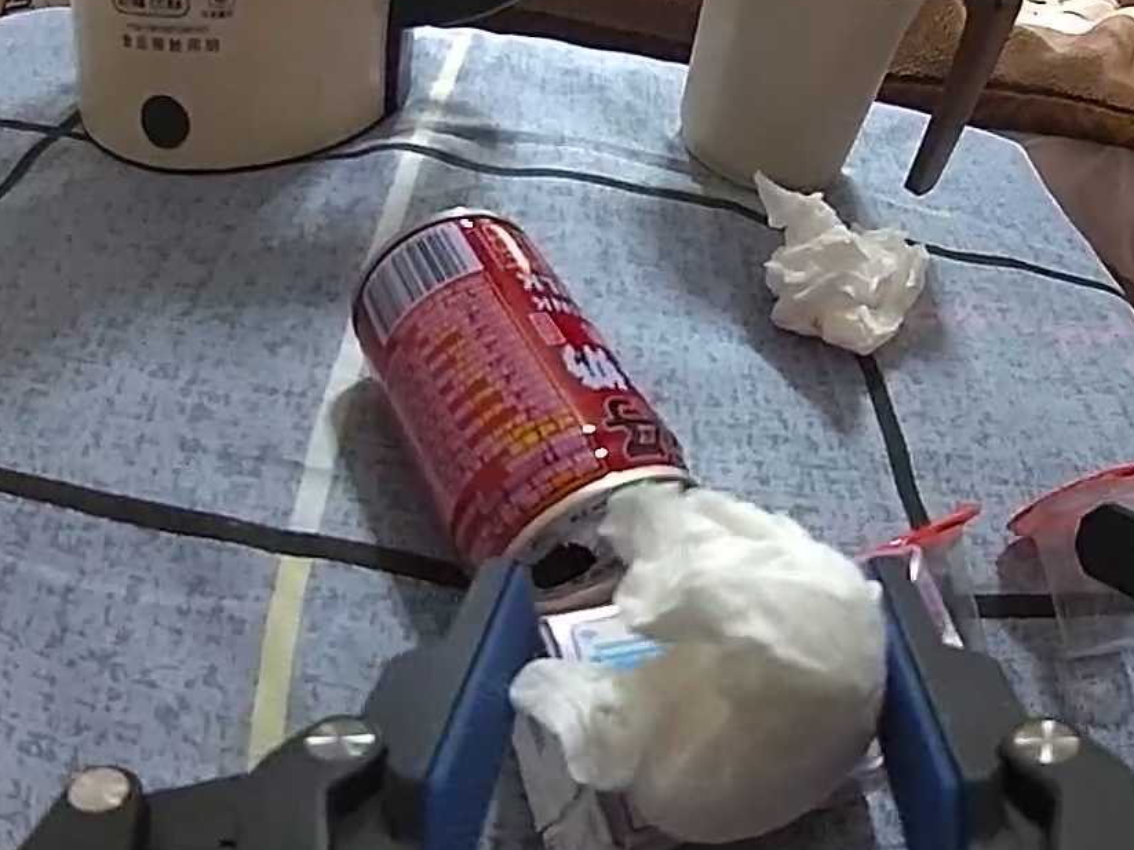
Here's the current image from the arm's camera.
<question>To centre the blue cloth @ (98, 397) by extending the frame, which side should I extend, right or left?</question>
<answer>Left</answer>
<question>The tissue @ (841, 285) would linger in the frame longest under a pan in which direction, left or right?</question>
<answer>Right</answer>
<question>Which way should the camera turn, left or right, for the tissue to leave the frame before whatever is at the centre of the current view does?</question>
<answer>Left</answer>
